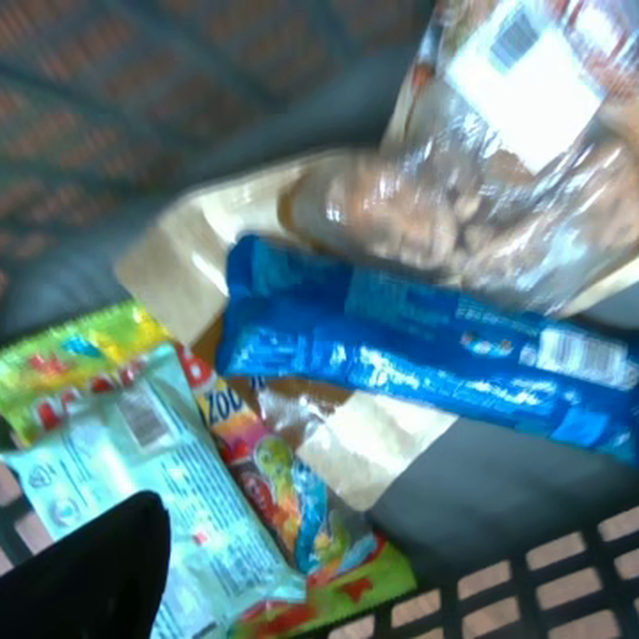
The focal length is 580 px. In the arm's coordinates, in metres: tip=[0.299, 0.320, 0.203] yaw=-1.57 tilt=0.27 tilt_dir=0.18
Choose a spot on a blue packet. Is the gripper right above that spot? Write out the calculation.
Blue packet: at (352, 327)
Spot straight below the gripper: (417, 339)
Gap right in the image: about -0.026 m
Gap up in the image: about 0.005 m
Image right, in the arm's axes = (cos(yaw), sin(yaw)) = (cos(-1.57), sin(-1.57)) = (0.001, -1.000)
Image up, in the arm's axes = (-sin(yaw), cos(yaw)) = (1.000, 0.001)
Move = gap right * image right + gap up * image up = -0.026 * (0.001, -1.000) + 0.005 * (1.000, 0.001) = (0.005, 0.026) m
Goal = tip + move = (0.299, 0.320) + (0.005, 0.026) = (0.304, 0.346) m
Length of the move = sqrt(0.005^2 + 0.026^2) = 0.026 m
Lined up (within 0.02 m)? 0.026 >= 0.02, so no
